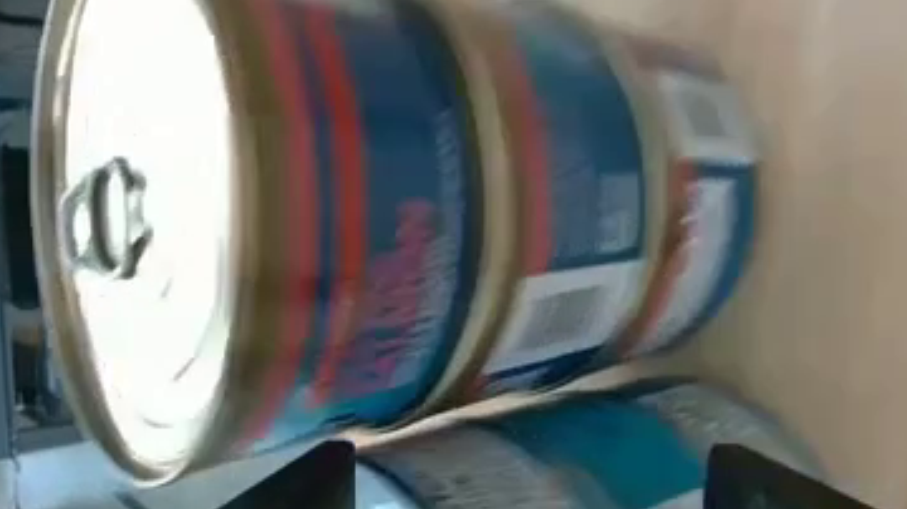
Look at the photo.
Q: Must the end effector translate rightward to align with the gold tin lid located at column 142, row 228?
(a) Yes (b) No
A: (b)
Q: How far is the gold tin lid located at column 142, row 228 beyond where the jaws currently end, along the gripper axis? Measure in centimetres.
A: 2.3 cm.
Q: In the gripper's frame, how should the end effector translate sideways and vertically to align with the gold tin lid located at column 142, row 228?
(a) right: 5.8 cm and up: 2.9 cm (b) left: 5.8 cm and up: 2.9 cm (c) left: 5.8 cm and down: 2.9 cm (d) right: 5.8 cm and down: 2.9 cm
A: (b)
